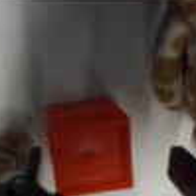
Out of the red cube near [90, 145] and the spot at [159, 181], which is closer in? Pretty sure it's the red cube near [90, 145].
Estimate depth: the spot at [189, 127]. Its depth is about 23.1 centimeters.
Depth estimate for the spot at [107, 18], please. Maybe 19.4 centimeters.
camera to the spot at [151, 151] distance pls It's about 23.1 centimeters away.
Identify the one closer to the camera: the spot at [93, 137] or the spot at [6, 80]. The closer one is the spot at [93, 137].
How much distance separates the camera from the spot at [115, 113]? That's 17.4 centimeters.
